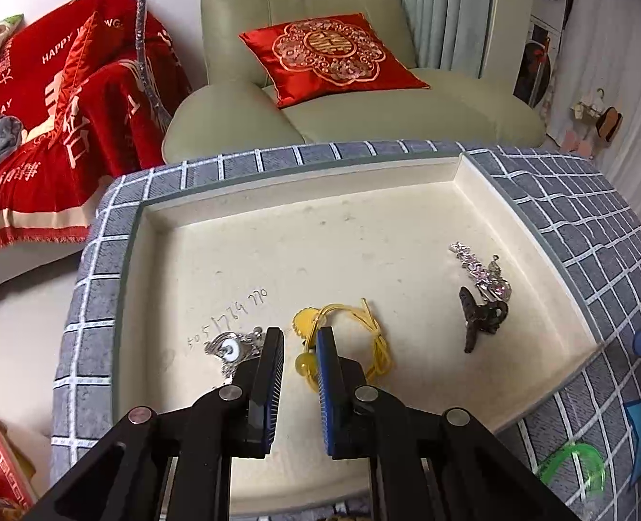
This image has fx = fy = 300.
distance camera to the point at (349,255) (inches):
8.2
the point at (190,364) z distance from camera (inches):
6.1
camera depth of the point at (200,95) (inches):
22.5
the point at (105,71) depth value (inches):
17.6
farther from camera (the point at (310,443) vs the point at (483,42)):
point at (483,42)
range the point at (349,255) to the point at (190,364) (inches):
5.1
